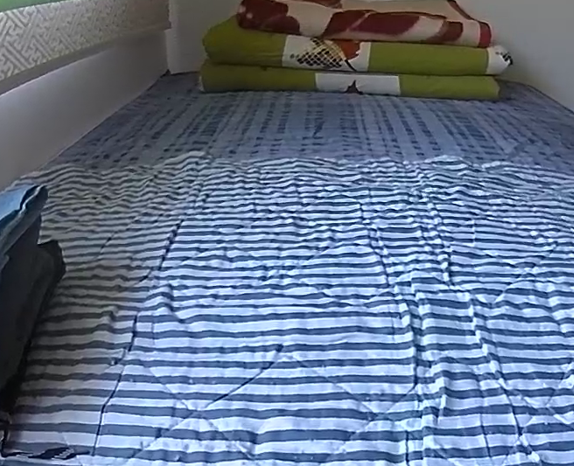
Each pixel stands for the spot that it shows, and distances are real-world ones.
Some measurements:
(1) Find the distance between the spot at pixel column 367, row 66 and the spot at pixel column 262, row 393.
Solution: Roughly 128.3 cm in a straight line.
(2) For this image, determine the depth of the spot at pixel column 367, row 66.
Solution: Its depth is about 152.4 cm.
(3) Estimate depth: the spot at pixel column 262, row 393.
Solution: Depth: 43.4 cm.
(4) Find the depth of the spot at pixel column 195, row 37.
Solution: About 196.6 cm.
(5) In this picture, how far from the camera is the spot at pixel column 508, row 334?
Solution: Close to 49.3 cm.
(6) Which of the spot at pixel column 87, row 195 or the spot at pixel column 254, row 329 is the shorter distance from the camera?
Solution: It looks like the spot at pixel column 254, row 329 is nearer.
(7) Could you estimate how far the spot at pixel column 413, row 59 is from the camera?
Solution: Looks like 150.5 cm.
